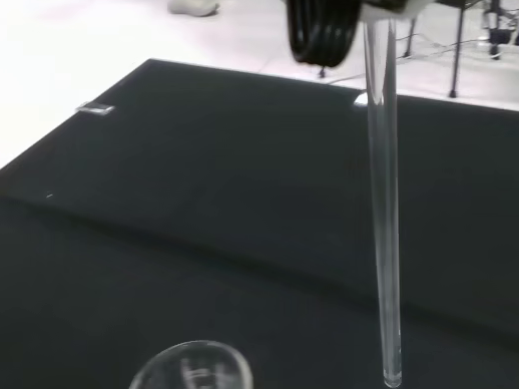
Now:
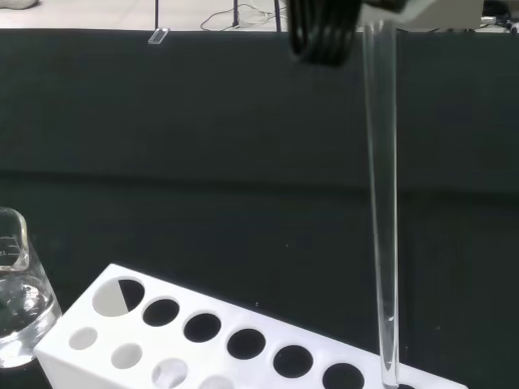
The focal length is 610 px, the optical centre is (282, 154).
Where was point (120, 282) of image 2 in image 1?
out of view
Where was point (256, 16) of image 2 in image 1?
[429, 48]
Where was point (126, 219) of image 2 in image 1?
[337, 342]
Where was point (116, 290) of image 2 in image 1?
out of view
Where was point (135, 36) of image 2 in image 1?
[342, 94]
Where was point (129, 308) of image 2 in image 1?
out of view
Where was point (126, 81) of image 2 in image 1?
[333, 151]
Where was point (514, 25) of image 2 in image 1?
out of view
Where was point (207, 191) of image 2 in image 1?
[435, 325]
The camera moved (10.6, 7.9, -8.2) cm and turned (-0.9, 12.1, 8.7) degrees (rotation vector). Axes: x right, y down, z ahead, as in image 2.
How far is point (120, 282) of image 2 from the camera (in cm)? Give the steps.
In image 1: out of view, so can't triangulate
Depth by eye ≈ 39.4 cm
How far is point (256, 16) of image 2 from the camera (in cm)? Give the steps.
In image 1: (429, 48)
Lens distortion: small
Without the rotation = (429, 48) rotated by (0.9, -12.1, -8.7) degrees = (280, 30)
Disparity in x = 280 - 256 = 24 px
Pixels from centre = 280 - 282 = -2 px
Depth = (focal length · move right - pixels from centre · move ahead) / disparity = (610 · 10.6 - (-2) · (-8.2)) / 24 = (6466 - 16.4) / 24 = 6449.6 / 24 = 268.7 cm
